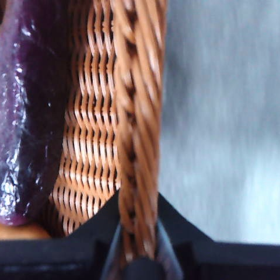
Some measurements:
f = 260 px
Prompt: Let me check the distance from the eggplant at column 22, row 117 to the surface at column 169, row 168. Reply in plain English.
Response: Estimated: 9.7 cm.

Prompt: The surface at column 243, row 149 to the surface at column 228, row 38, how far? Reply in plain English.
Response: Approximately 6.2 cm.

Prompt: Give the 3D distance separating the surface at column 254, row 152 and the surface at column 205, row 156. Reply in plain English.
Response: ~2.8 cm

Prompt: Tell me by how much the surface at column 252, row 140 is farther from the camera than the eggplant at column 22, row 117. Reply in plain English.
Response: By about 2.8 cm.

